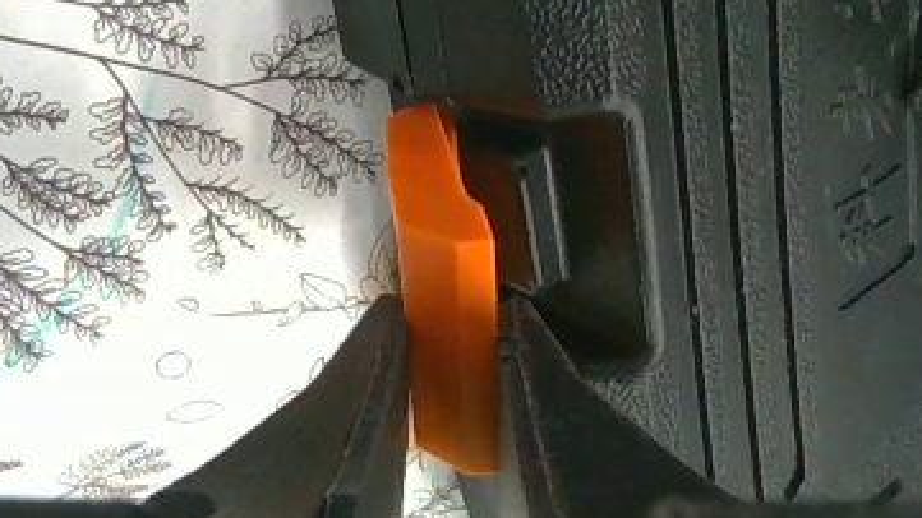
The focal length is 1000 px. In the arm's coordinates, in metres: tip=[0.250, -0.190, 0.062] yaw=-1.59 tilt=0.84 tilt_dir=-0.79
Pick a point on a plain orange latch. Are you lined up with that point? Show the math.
Plain orange latch: at (445, 230)
Where the gripper would land, going straight down: (287, 225)
Error right in the image ≈ -0.009 m (measured parallel to the ground, though from here the point appears right of the landing spot)
Error up in the image ≈ 0.020 m
Image right, in the arm's axes = (cos(yaw), sin(yaw)) = (cos(-1.59), sin(-1.59)) = (-0.019, -1.000)
Image up, in the arm's axes = (-sin(yaw), cos(yaw)) = (1.000, -0.019)
Move = error right × image right + error up × image up = -0.009 × (-0.019, -1.000) + 0.020 × (1.000, -0.019) = (0.020, 0.009) m
Target = tip + move = (0.250, -0.190) + (0.020, 0.009) = (0.270, -0.181) m
Distance to move = √(0.020² + 0.009²) = 0.022 m
Lined up (within 0.02 m)? 0.022 ≥ 0.02, so no
